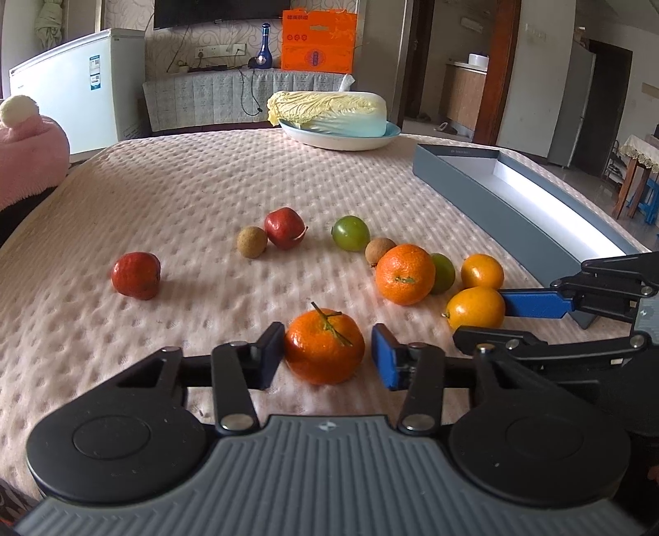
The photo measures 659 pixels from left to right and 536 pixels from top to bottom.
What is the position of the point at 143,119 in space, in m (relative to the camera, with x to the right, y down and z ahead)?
(-1.213, -0.909, 1.593)

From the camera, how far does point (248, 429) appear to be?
0.187 feet

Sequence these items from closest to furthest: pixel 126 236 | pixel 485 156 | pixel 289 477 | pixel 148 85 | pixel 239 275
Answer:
pixel 289 477 < pixel 239 275 < pixel 126 236 < pixel 485 156 < pixel 148 85

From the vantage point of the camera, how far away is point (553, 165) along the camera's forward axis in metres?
2.73

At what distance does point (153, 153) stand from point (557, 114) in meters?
3.51

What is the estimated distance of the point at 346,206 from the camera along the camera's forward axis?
1.009 ft

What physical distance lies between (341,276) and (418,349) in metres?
0.12

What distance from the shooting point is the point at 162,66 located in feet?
5.25

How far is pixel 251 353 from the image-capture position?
0.344ft

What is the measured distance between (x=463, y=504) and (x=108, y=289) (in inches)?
9.32

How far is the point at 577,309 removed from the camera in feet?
0.44

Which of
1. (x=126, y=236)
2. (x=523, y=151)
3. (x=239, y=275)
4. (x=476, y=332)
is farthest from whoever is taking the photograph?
(x=523, y=151)

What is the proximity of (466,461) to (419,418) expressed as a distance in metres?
0.02

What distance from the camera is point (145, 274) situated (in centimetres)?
17.2

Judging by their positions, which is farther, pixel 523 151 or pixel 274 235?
pixel 523 151

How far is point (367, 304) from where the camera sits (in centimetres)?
20.1

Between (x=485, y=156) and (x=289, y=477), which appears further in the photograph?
(x=485, y=156)

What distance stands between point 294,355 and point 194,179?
286mm

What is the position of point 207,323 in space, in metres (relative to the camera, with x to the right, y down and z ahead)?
(-0.074, 0.039, 0.175)

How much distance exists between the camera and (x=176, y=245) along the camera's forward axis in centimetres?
23.3

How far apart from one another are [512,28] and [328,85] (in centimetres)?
185.1

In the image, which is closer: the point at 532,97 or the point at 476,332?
the point at 476,332

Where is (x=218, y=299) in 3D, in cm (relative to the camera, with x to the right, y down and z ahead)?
(-7.2, 2.6, 19.1)
